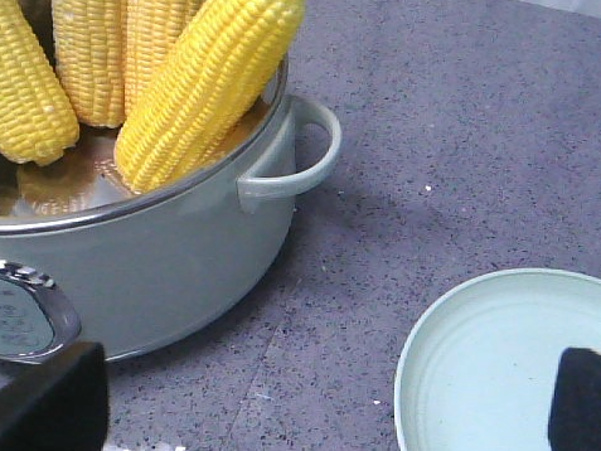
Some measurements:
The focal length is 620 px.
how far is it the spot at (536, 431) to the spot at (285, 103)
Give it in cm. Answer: It comes to 22.9 cm.
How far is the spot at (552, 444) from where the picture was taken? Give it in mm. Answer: I'd estimate 119 mm.
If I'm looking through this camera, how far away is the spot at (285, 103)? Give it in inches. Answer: Somewhere near 13.1 in.
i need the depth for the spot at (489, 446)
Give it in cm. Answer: Maybe 34.0 cm.
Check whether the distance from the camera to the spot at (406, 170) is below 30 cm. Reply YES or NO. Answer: NO.
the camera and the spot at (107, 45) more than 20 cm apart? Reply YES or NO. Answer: YES.
